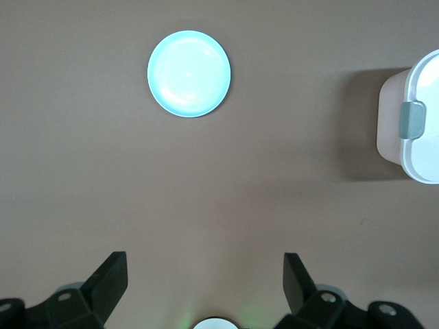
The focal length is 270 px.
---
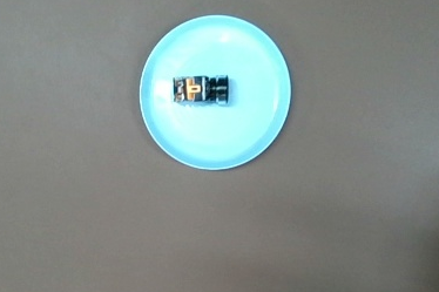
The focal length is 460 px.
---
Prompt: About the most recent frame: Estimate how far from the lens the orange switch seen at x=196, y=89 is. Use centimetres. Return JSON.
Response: {"result_cm": 54.4}

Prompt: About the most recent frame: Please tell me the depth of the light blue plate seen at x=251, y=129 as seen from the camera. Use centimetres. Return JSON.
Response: {"result_cm": 57.6}

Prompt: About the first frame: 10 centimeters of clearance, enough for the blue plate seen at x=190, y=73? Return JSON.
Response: {"result": false}

